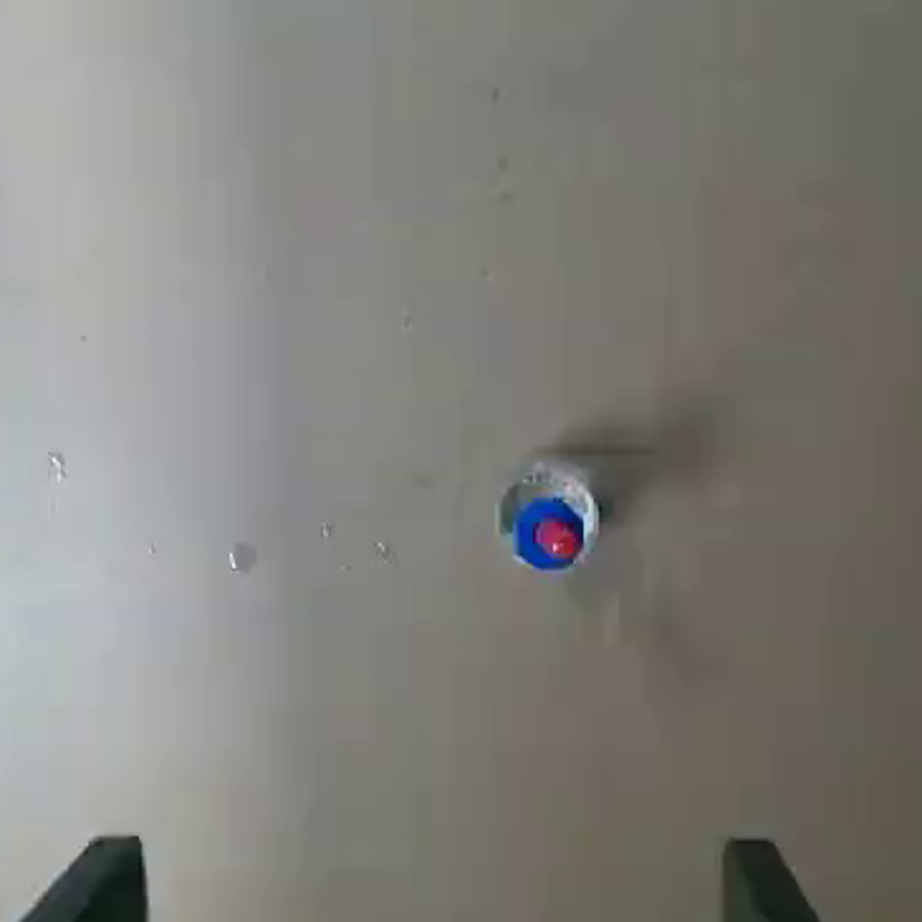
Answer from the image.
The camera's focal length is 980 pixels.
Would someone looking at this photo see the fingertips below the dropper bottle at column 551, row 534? yes
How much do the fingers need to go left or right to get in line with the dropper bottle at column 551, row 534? 3.4 cm right
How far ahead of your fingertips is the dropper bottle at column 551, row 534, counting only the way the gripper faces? about 32.0 cm
